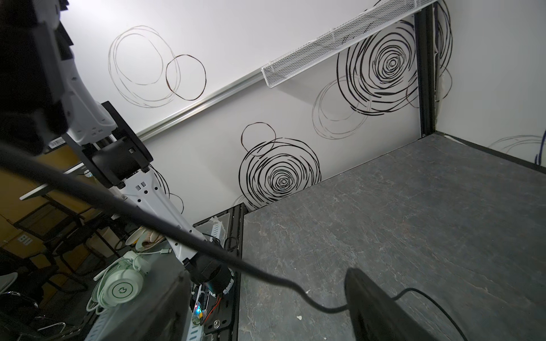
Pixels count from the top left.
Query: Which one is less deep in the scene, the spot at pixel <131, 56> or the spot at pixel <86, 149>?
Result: spot at pixel <86, 149>
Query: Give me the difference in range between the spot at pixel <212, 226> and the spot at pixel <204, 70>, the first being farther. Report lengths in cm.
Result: 16.2
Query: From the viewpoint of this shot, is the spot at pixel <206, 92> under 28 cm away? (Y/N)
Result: N
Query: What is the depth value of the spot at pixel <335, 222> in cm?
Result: 51.5
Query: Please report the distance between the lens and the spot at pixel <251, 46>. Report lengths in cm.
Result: 55.5
